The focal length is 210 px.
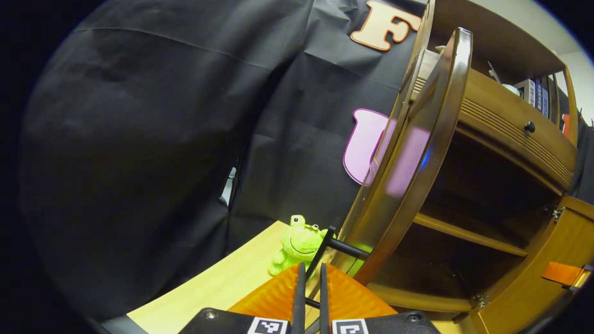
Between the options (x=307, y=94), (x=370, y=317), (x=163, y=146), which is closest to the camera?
(x=370, y=317)

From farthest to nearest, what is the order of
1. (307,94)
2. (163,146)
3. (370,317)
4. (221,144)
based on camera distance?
(307,94), (221,144), (163,146), (370,317)

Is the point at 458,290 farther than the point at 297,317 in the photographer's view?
Yes

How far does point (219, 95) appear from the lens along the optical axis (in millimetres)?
439

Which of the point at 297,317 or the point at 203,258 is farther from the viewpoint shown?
the point at 203,258

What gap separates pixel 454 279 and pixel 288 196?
2.480 feet

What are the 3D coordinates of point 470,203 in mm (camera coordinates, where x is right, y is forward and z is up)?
(642, 557, -152)

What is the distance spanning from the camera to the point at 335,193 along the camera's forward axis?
73.6 centimetres

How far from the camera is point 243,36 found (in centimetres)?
41.6

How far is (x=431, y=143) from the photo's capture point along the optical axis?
12.9 cm

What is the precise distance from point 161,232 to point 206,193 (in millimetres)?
198

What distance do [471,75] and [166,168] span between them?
0.675m

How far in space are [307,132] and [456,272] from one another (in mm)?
865

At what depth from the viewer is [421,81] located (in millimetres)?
295

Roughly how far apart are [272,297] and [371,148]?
2.149ft

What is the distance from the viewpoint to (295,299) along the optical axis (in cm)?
8.4

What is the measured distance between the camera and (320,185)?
75.9cm

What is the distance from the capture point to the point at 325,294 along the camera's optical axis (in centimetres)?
8.7

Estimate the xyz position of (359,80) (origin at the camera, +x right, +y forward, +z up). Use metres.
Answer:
(0.223, 0.673, 0.368)

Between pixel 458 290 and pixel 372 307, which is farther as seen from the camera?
pixel 458 290

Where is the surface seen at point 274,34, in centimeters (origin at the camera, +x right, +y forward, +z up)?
(-8.1, 50.2, 45.8)

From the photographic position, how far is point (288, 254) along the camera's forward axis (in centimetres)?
50.5

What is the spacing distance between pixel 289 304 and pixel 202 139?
46.3 cm
